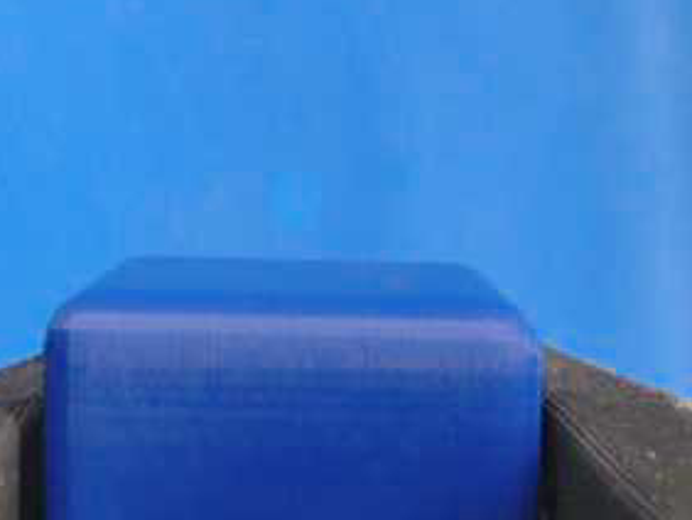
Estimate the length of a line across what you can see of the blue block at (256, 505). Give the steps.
Physical span ≈ 4.1 cm
Opposite edges: (44, 501), (535, 511)
Span in pixels = √((535 − 44)² + (511 − 501)²) = 491 px
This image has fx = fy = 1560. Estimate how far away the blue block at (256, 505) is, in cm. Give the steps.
Distance from the camera = focal length × physical span ÷ span in pixels = 1560 × 4.1 ÷ 491 = 13.0 cm
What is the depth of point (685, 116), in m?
0.341
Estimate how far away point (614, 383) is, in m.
0.142
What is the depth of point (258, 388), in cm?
13.0
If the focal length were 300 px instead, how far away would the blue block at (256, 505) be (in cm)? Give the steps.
Distance from the camera = focal length × physical span ÷ span in pixels = 300 × 4.1 ÷ 491 = 2.5 cm
